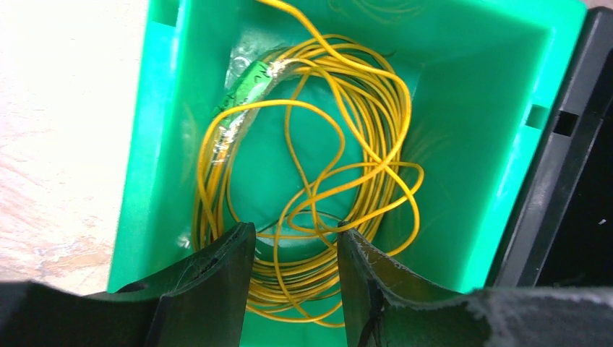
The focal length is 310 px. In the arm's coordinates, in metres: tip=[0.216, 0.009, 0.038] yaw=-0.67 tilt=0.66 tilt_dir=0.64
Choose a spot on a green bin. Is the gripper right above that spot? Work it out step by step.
Green bin: at (479, 52)
Where the gripper would land: (289, 217)
Offset right in the picture ≈ 0.066 m
Offset up in the picture ≈ 0.076 m
Picture right, in the arm's axes = (cos(yaw), sin(yaw)) = (cos(-0.67), sin(-0.67)) = (0.784, -0.621)
Picture up, in the arm's axes = (-sin(yaw), cos(yaw)) = (0.621, 0.784)
Move = offset right × picture right + offset up × picture up = 0.066 × (0.784, -0.621) + 0.076 × (0.621, 0.784) = (0.099, 0.019) m
Target = tip + move = (0.216, 0.009) + (0.099, 0.019) = (0.315, 0.028) m
Length of the move = √(0.099² + 0.019²) = 0.101 m
Lined up (within 0.02 m)? 0.101 ≥ 0.02, so no
